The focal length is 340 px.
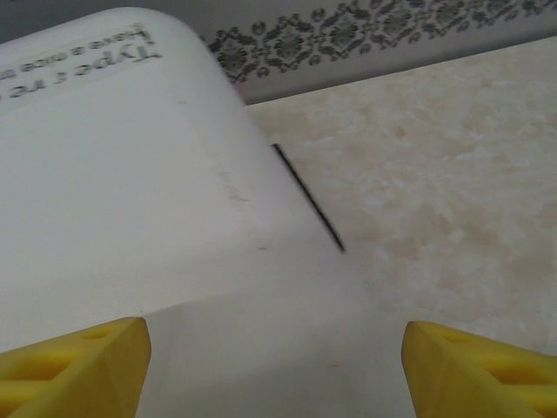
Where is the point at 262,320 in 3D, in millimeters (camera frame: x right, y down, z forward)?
(-4, 37, 117)

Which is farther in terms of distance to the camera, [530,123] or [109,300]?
[530,123]

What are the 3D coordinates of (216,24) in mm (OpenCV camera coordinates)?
(-52, -171, 312)

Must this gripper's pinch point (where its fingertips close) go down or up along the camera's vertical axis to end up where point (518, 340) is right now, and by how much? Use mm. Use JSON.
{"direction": "down", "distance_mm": 84}

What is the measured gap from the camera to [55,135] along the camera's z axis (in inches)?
5.91

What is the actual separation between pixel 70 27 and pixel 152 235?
13.4cm

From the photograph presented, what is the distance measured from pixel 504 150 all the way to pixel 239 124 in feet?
1.15

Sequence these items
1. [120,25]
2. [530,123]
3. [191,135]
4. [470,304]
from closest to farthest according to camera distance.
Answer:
1. [191,135]
2. [120,25]
3. [470,304]
4. [530,123]

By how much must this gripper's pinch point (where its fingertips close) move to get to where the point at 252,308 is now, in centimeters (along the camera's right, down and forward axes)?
(-0.8, -0.1, 2.5)

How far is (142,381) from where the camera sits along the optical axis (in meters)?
0.09

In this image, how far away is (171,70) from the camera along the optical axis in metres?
0.17

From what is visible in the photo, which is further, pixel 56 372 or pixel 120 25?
pixel 120 25

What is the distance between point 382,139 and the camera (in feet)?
1.28

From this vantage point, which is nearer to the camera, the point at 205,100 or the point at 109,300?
the point at 109,300

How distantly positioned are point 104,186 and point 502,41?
50.2 centimetres

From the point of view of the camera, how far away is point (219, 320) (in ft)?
0.38

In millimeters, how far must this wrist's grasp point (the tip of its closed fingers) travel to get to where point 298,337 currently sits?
25

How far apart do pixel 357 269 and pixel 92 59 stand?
277 millimetres

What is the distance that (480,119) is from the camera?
1.289 feet

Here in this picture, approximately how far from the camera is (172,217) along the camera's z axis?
13.2cm

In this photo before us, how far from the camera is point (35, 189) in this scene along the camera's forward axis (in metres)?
0.14

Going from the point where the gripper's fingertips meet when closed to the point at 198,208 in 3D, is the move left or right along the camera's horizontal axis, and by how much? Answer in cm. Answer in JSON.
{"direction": "left", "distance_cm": 2.9}

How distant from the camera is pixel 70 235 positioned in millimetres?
129

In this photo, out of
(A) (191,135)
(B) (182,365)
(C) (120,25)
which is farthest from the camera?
(C) (120,25)

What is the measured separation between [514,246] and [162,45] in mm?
363

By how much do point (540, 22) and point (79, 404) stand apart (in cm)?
56.9

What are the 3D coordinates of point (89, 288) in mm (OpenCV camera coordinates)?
(-65, 27, 120)
